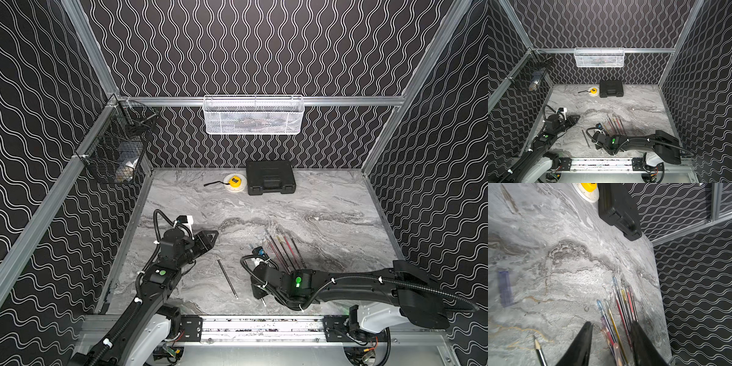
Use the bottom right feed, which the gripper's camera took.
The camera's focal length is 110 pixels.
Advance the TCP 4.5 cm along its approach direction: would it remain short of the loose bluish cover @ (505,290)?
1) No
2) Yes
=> 2) Yes
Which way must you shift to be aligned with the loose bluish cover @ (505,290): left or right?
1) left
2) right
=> 1) left
